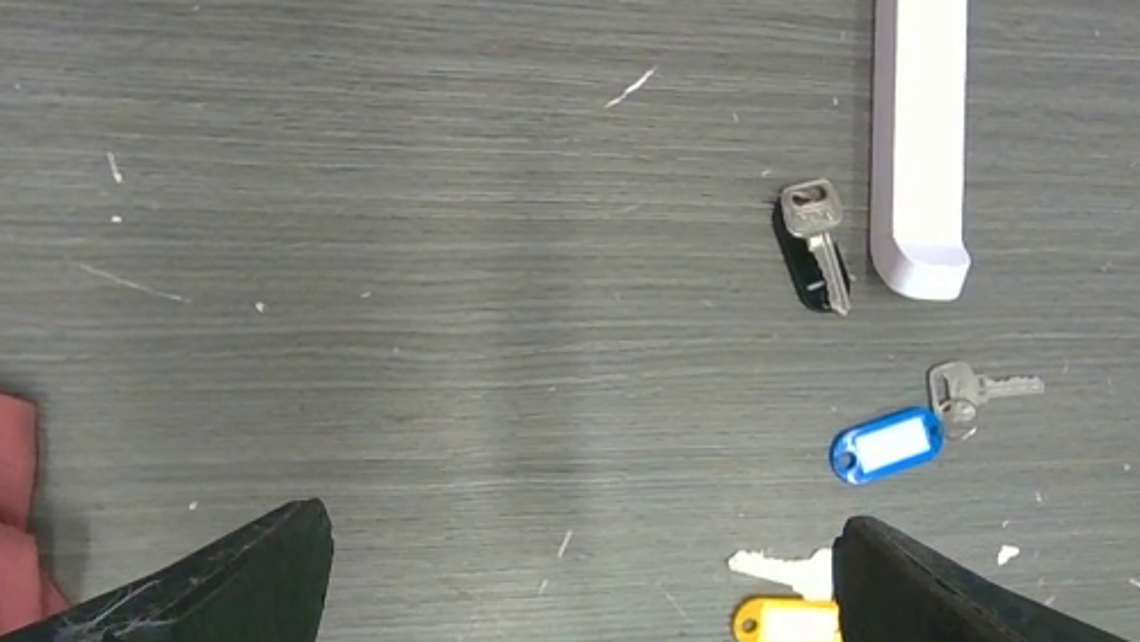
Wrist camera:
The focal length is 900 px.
the blue-tagged key at x=878, y=448 grip opening = 1 inch
Euclidean the blue-tagged key at x=878, y=448–the yellow-tagged key at x=771, y=624 = 3 inches
the bare silver key at x=812, y=209 z-depth = 14 inches
the blue-tagged key at x=878, y=448 long side = 2 inches
